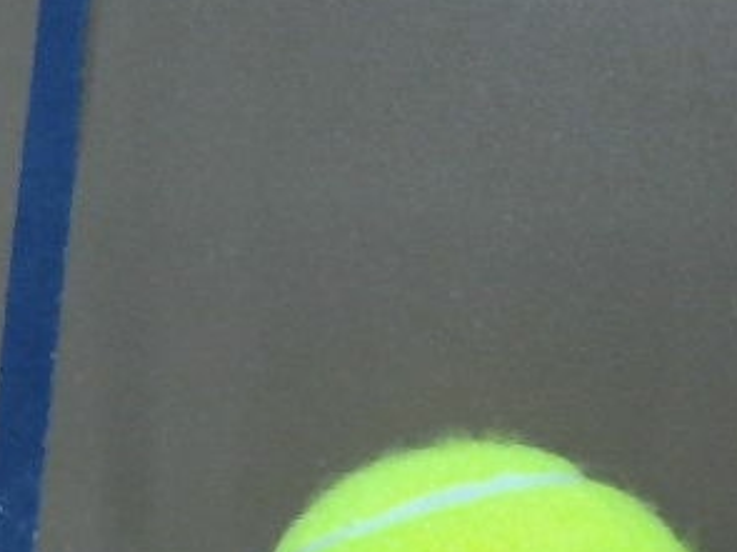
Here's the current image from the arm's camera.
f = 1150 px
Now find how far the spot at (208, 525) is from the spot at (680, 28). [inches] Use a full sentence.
The distance from the spot at (680, 28) to the spot at (208, 525) is 4.6 inches.
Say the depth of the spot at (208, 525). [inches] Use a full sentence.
Judging by eye, the spot at (208, 525) is 7.8 inches from the camera.
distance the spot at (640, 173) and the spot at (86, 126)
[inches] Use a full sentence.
Measured in 3D, the distance from the spot at (640, 173) to the spot at (86, 126) is 3.8 inches.
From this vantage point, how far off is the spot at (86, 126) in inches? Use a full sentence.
The spot at (86, 126) has a depth from the camera of 7.9 inches.
